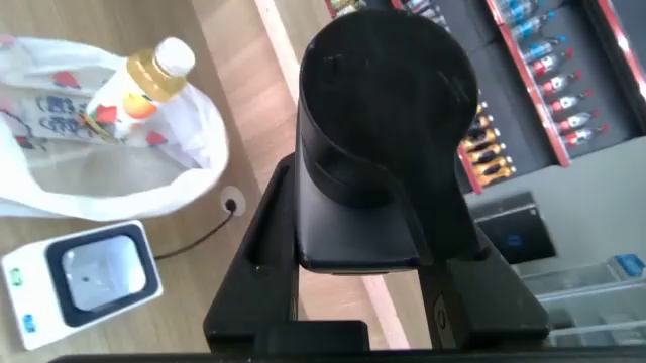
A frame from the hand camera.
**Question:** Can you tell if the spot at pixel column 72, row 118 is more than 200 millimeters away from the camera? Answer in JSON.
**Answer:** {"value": true}

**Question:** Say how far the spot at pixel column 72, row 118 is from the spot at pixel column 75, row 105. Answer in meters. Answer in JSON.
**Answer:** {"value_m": 0.019}

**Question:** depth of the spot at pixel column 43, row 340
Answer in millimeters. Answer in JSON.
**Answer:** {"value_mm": 314}

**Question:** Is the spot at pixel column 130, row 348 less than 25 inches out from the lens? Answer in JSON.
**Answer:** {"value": true}

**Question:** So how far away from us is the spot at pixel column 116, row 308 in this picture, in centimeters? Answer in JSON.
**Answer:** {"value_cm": 35.5}

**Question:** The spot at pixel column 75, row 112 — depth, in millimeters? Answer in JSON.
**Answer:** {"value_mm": 406}

